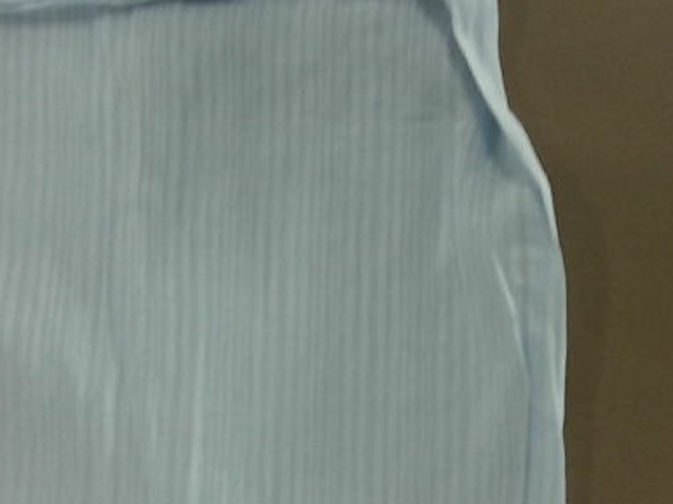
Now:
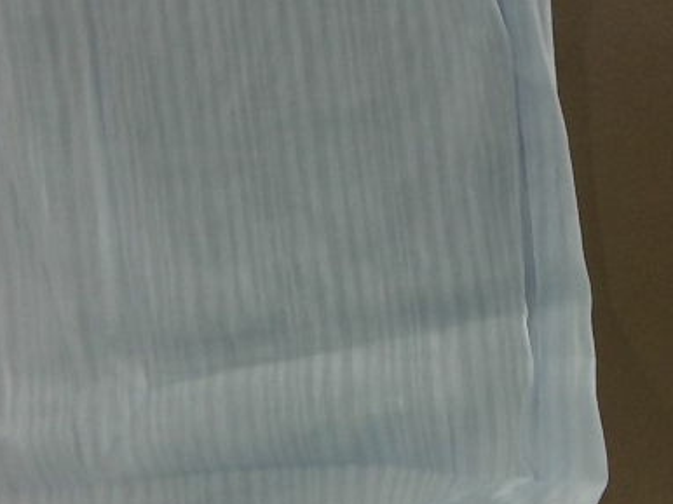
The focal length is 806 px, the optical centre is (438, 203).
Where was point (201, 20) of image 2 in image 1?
[294, 315]
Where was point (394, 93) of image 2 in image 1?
[435, 396]
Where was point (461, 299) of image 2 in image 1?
out of view
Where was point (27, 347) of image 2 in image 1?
out of view
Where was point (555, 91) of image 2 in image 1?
[561, 419]
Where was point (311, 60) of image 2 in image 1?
[373, 360]
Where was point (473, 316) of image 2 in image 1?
out of view
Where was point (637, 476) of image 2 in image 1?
out of view
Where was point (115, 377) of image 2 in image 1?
out of view
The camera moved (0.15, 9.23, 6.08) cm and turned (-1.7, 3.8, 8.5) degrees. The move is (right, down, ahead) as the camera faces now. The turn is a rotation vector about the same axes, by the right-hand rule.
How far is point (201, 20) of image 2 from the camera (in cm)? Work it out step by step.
Match in image 1: (294, 315)
Lens distortion: small
Corrected for the turn = (294, 315) rotated by (1.7, -3.8, -8.5) degrees = (256, 316)
Shift in y = 316 - 20 = 296 px
Pixels from centre = 316 - 203 = 113 px
Depth = (focal length · move down - pixels from centre · move ahead) / shift = (806 · 9.23 - 113 · 6.08) / 296 = (7439.38 - 687.04) / 296 = 6752.34 / 296 = 22.8 cm
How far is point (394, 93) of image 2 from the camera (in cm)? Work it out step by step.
Match in image 1: (435, 396)
Lens distortion: small
Corrected for the turn = (435, 396) rotated by (1.7, -3.8, -8.5) degrees = (409, 373)
Shift in y = 373 - 93 = 280 px
Pixels from centre = 373 - 203 = 170 px
Depth = (focal length · move down - pixels from centre · move ahead) / shift = (806 · 9.23 - 170 · 6.08) / 280 = (7439.38 - 1033.6) / 280 = 6405.78 / 280 = 22.9 cm
